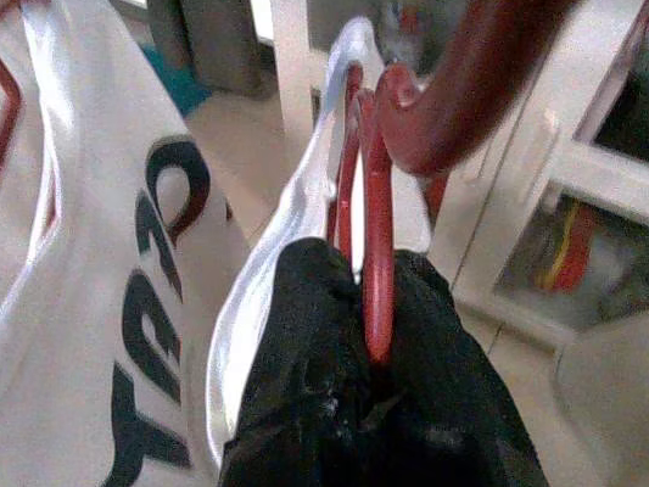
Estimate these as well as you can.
pixel 312,23 z distance from camera: 680 millimeters
pixel 647,186 z distance from camera: 575 millimeters
pixel 554,425 z distance from camera: 866 millimeters
pixel 256,381 z distance from camera: 66 millimeters
pixel 559,353 z distance from camera: 896 millimeters
